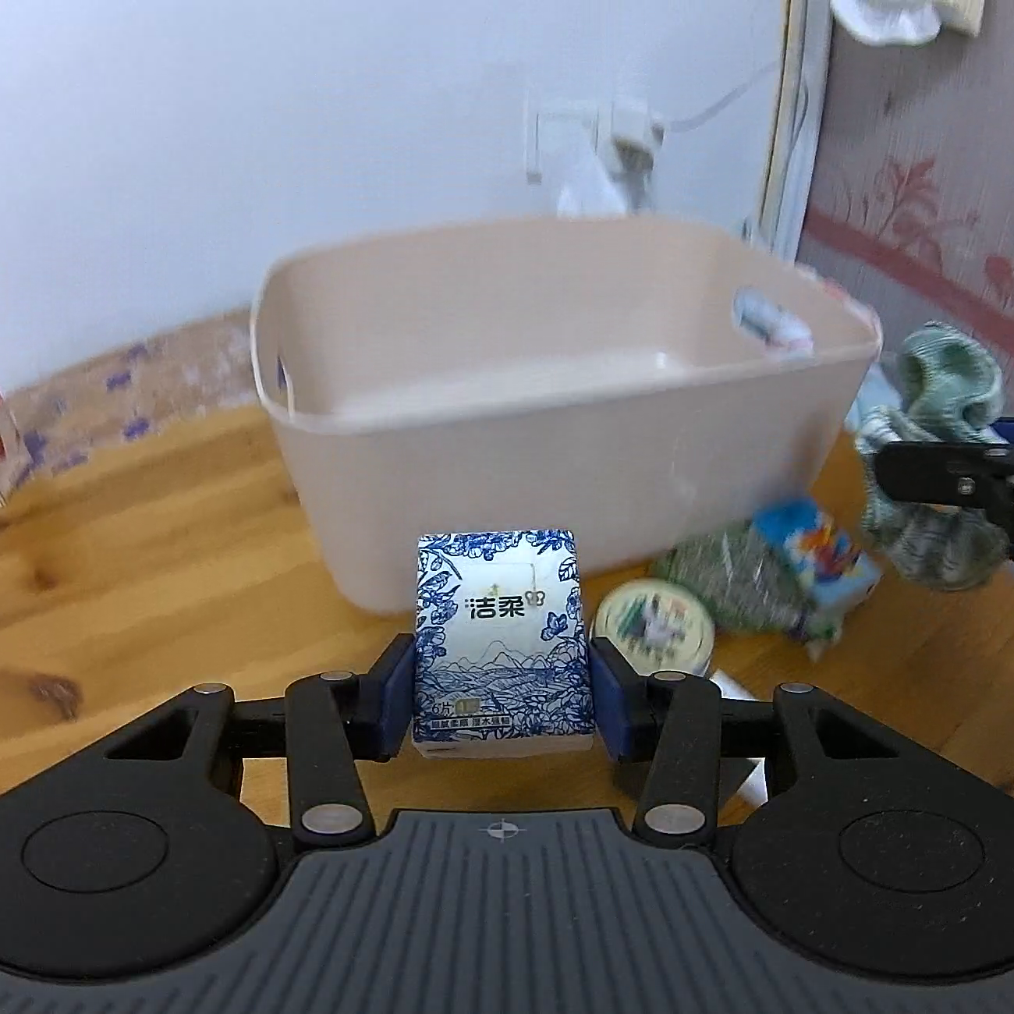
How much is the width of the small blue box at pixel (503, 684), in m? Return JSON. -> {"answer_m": 0.04}
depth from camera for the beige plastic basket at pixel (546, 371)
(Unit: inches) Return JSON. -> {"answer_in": 16}
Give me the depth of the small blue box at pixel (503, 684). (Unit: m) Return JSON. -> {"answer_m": 0.14}
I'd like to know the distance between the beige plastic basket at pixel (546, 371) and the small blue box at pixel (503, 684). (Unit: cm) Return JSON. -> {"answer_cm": 32}
